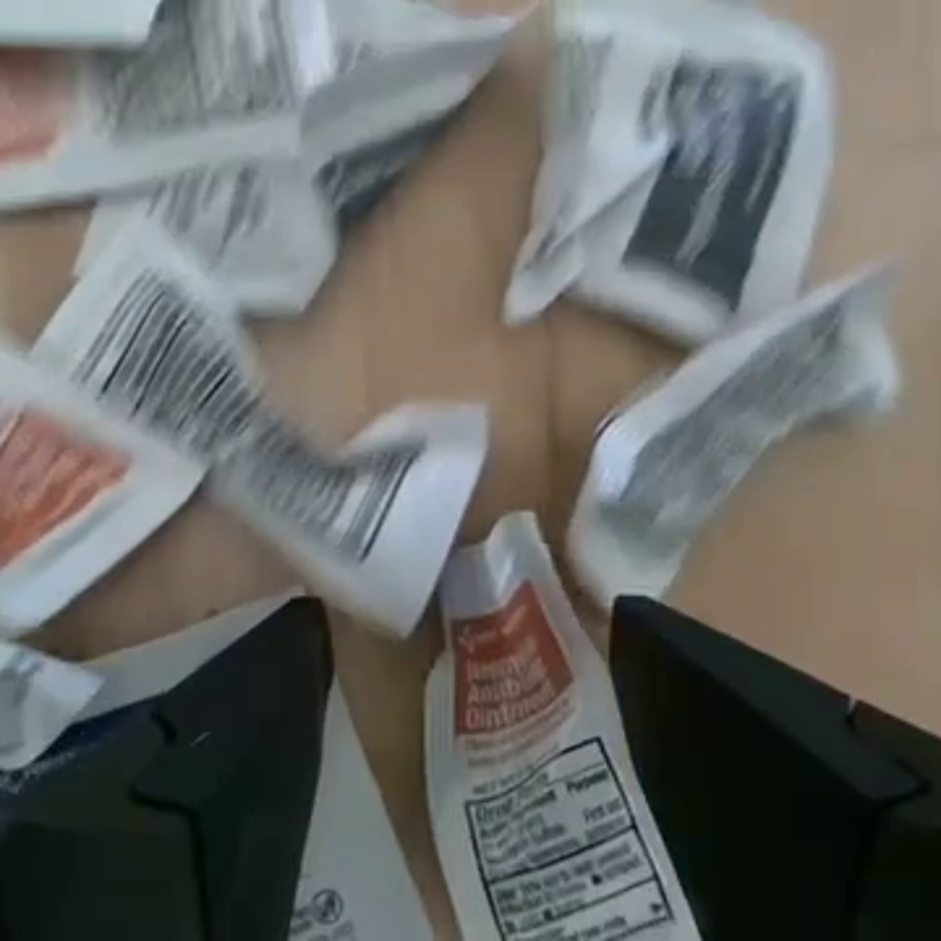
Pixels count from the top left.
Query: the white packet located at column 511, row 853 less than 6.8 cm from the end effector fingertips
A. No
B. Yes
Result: B
